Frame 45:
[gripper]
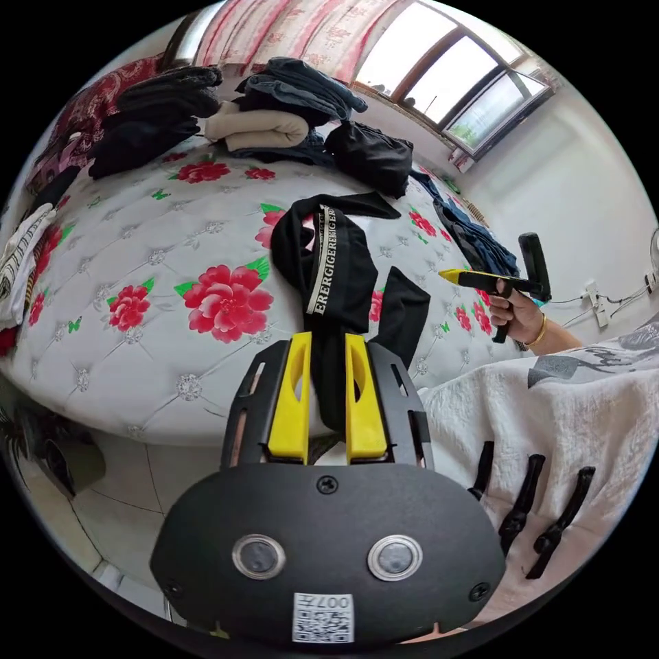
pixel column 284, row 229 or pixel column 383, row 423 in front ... pixel column 383, row 423
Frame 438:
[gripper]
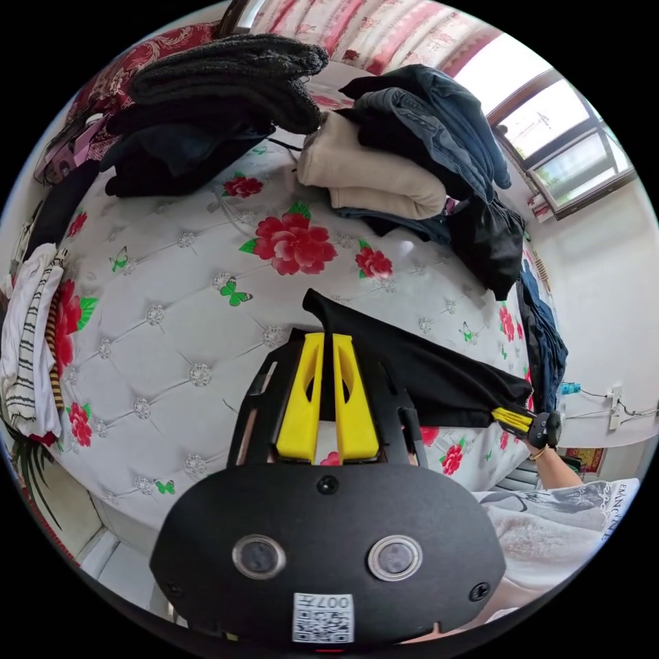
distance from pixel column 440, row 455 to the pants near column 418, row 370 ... 195 mm
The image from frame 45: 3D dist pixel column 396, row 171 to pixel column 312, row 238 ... 435 mm
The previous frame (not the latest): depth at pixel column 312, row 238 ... 342 mm
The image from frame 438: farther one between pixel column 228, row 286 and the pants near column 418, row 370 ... the pants near column 418, row 370
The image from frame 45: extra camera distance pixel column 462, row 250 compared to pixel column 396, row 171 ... 222 mm
